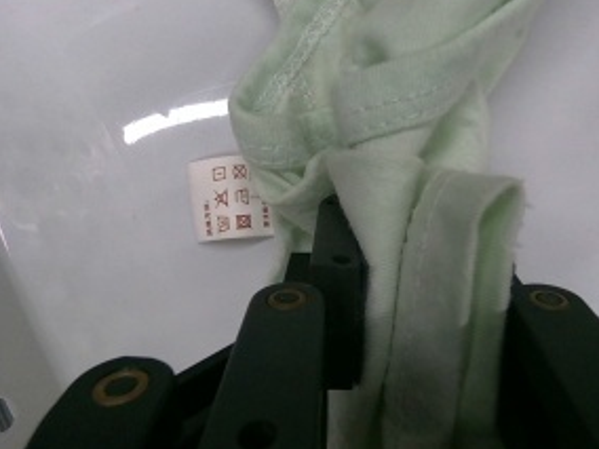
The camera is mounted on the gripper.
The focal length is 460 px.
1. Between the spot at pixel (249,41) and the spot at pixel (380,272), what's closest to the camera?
the spot at pixel (380,272)
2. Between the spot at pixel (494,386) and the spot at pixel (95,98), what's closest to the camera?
the spot at pixel (494,386)
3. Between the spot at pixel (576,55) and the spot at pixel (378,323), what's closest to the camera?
the spot at pixel (378,323)
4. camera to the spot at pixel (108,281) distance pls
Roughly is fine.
13 cm
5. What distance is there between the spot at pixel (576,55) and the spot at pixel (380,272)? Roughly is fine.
8 cm
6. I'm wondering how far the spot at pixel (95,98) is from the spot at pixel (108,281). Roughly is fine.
5 cm
